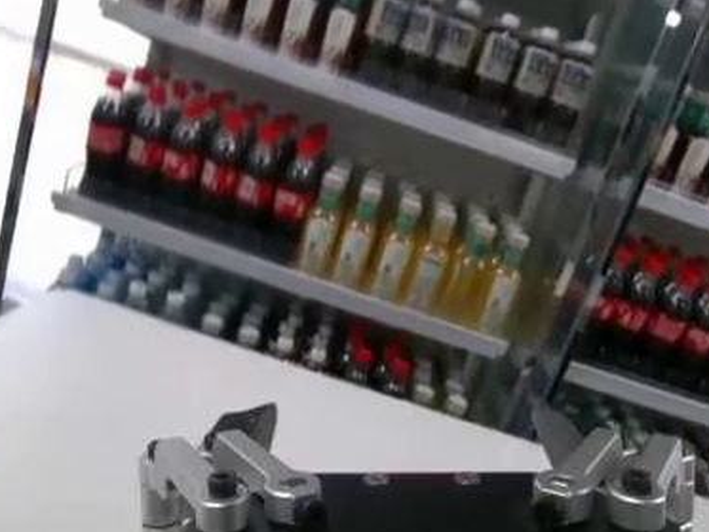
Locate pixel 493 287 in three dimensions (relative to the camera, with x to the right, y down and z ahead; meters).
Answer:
(0.248, 0.039, 1.106)

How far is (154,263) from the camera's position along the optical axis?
1238 millimetres

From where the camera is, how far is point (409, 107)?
1.011 meters

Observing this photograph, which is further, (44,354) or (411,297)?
(411,297)

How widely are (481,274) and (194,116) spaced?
580 millimetres

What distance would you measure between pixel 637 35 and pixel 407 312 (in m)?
0.591

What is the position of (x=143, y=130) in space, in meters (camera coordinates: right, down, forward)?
(-0.365, -0.236, 1.092)

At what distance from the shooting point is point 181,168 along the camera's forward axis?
43.30 inches

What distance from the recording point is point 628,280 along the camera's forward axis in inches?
44.56

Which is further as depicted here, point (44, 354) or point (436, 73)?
point (436, 73)

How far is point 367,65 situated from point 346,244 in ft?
1.003

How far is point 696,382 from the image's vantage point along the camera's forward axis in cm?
117.2

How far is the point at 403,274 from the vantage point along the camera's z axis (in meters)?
1.143

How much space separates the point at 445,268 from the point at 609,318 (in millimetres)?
319

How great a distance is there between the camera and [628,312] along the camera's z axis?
1133 millimetres

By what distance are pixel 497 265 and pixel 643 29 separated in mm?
449

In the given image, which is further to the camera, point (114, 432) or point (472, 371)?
point (472, 371)

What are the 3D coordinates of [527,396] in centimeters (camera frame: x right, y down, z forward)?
(30.4, 22.8, 108.8)

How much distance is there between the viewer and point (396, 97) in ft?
3.309

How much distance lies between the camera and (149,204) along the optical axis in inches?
44.49

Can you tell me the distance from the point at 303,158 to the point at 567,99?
464mm
